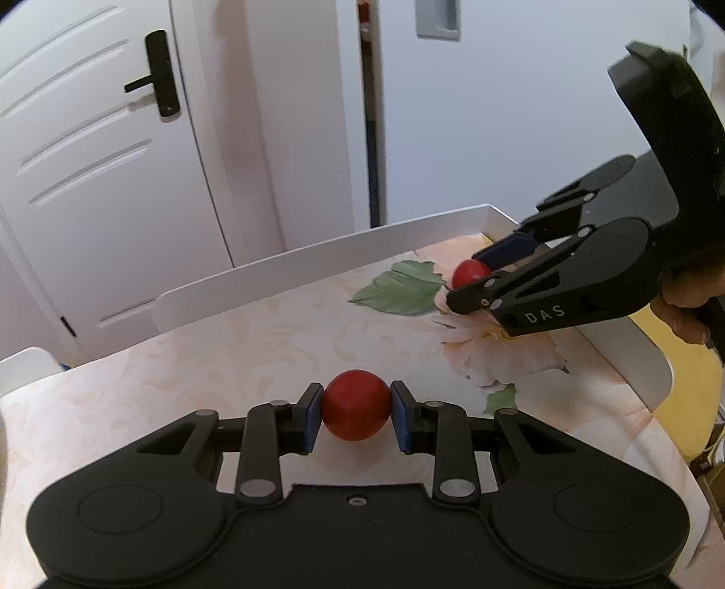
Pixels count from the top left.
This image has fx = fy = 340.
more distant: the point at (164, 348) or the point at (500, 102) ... the point at (500, 102)
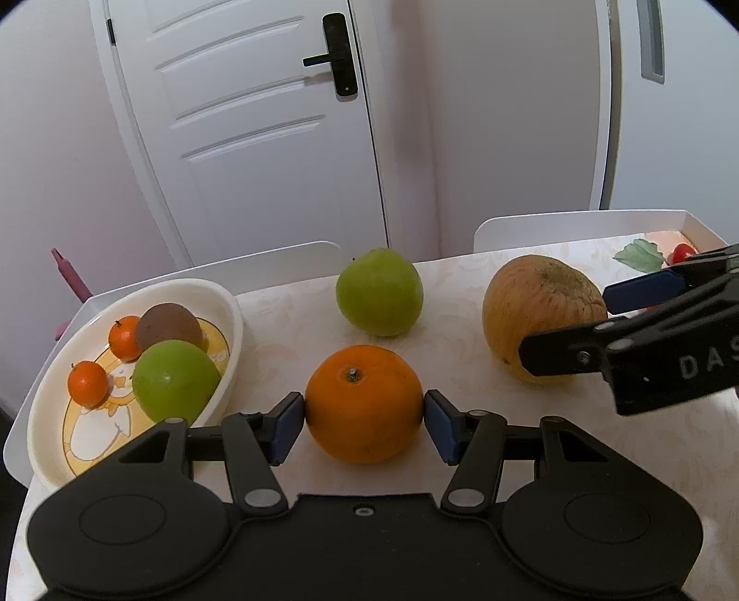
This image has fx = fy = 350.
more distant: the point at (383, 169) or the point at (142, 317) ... the point at (383, 169)
